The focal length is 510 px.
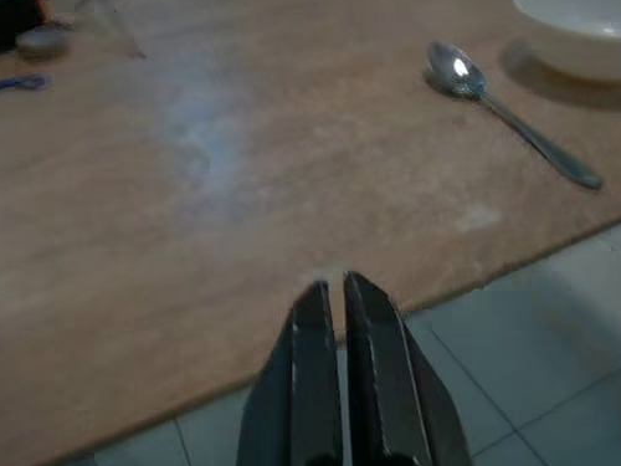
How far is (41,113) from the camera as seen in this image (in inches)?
16.00

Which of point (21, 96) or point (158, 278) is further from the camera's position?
point (21, 96)

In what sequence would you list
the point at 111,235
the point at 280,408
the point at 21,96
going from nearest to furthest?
the point at 280,408, the point at 111,235, the point at 21,96

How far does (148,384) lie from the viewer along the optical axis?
207 mm

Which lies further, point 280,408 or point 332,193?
point 332,193

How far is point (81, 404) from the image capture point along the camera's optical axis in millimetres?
201

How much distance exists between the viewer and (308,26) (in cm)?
50.3

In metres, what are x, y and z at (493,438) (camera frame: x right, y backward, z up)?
(0.301, -0.838, -0.337)

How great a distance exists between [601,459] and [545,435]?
0.288 ft

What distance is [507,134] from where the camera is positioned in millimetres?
335

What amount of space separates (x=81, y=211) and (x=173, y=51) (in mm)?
243

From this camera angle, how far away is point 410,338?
0.085 meters

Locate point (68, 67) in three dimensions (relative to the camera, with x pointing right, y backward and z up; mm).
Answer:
(-229, -472, 157)

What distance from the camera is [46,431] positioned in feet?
0.636

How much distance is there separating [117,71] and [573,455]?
86.5 centimetres

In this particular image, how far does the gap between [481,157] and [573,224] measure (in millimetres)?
72

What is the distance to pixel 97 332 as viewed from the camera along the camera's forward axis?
0.229 meters

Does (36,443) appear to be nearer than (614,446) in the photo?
Yes

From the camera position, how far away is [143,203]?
0.303 meters

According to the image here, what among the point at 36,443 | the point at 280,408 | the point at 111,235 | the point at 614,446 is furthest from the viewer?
the point at 614,446

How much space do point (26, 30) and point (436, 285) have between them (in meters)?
0.509

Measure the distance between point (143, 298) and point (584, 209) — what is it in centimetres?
23.5

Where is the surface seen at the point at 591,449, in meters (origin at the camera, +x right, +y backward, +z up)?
(0.456, -0.828, -0.351)
